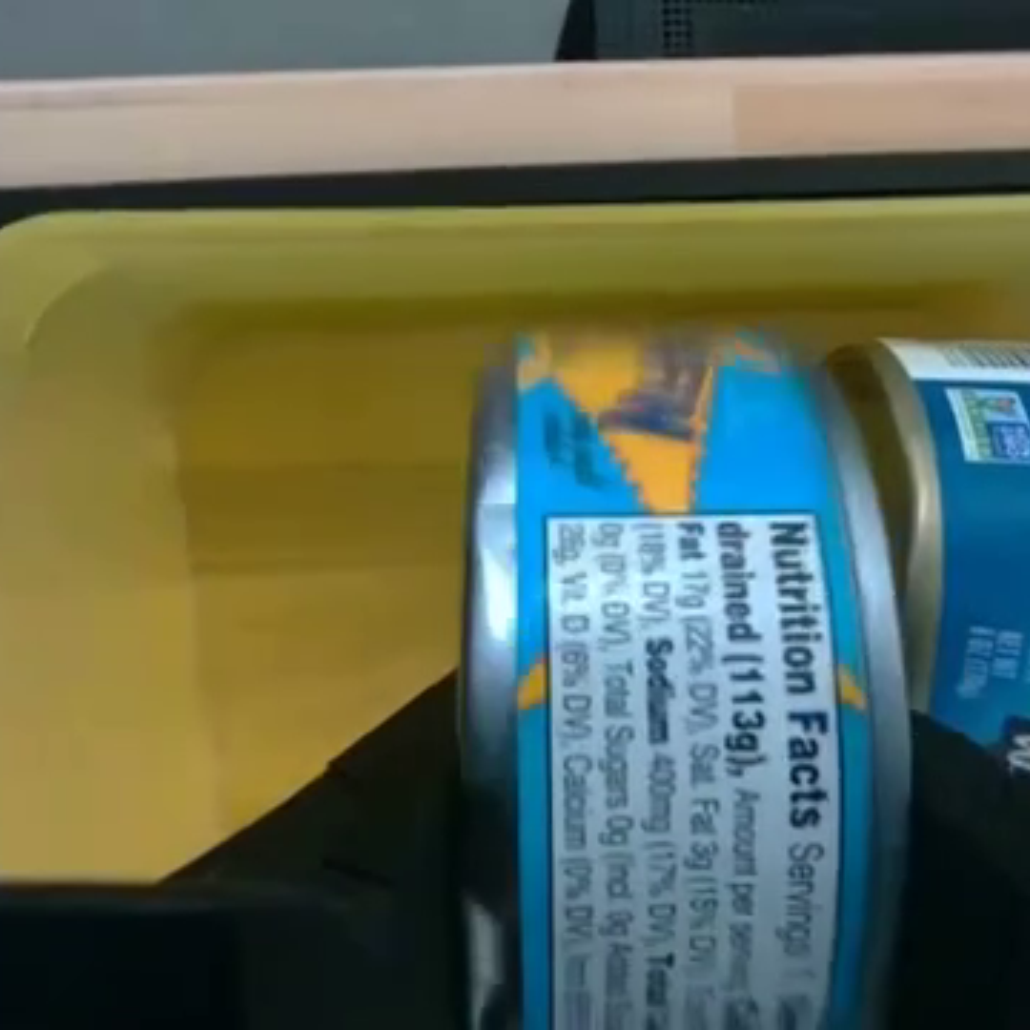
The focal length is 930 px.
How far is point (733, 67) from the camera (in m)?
0.18
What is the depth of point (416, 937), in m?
0.06
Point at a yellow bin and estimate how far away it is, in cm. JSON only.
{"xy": [198, 370], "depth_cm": 17.9}
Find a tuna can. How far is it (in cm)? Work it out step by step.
Position in the image: (688, 699)
Opposite edges: (462, 680), (902, 680)
Size in the image = 902 - 462 = 440 px
Actual size ≈ 3.5 cm
Distance from the camera = focal length * actual size / size in the image = 930 * 3.5 / 440 = 7.4 cm
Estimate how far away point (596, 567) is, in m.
0.07
